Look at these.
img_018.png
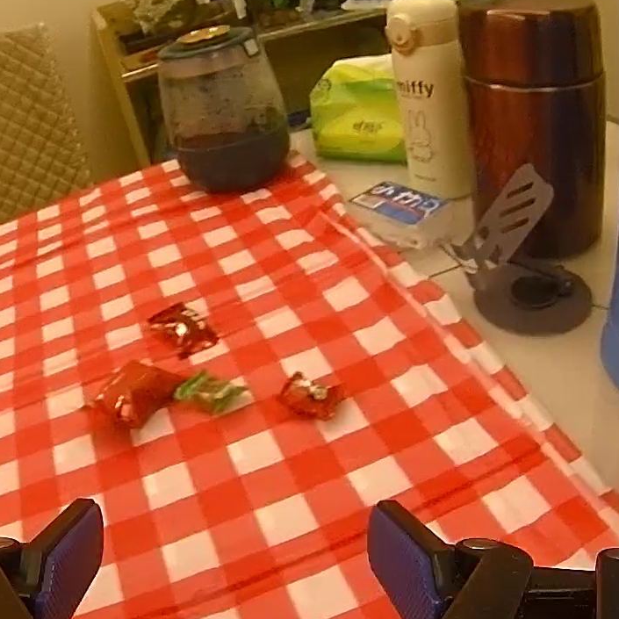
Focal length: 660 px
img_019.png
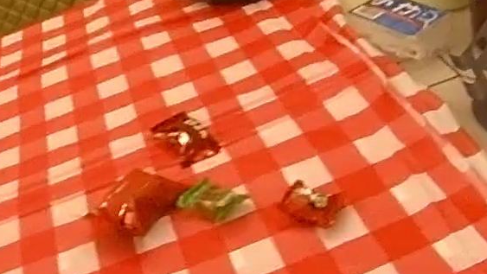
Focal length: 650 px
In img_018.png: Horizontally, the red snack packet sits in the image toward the left.
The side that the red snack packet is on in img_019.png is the left.
